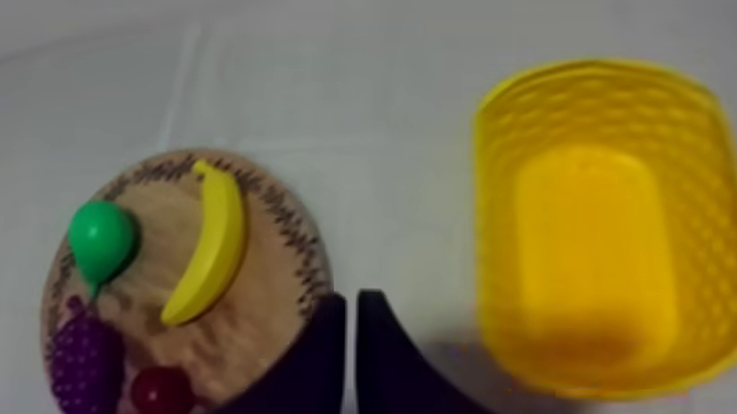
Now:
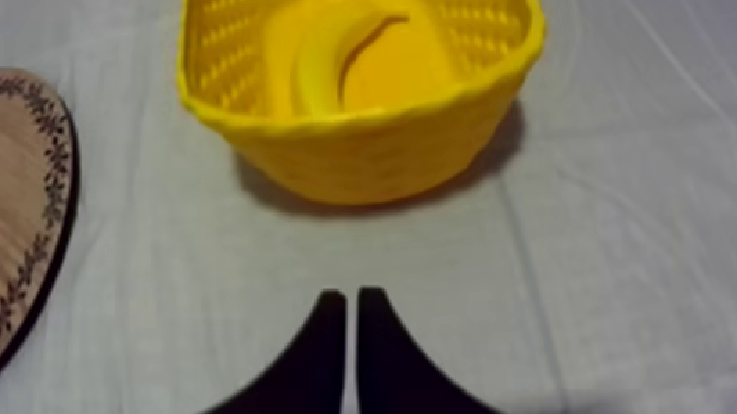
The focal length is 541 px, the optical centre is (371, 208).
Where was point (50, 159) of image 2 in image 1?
[303, 282]
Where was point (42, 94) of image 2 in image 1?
[285, 204]
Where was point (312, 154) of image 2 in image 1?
[572, 388]
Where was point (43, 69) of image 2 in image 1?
[277, 162]
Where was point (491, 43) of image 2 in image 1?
[709, 265]
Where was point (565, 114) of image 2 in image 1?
out of view
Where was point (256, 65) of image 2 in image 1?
[507, 230]
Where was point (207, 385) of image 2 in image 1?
out of view
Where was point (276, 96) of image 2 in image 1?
[520, 260]
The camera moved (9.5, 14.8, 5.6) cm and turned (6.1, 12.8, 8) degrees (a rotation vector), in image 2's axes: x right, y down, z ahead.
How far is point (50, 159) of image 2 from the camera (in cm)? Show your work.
In image 1: (303, 282)
Lens distortion: too large to triangulate
Depth by eye ≈ 33.3 cm
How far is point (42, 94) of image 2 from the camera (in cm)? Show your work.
In image 1: (285, 204)
Lens distortion: too large to triangulate
Depth by eye ≈ 36.1 cm
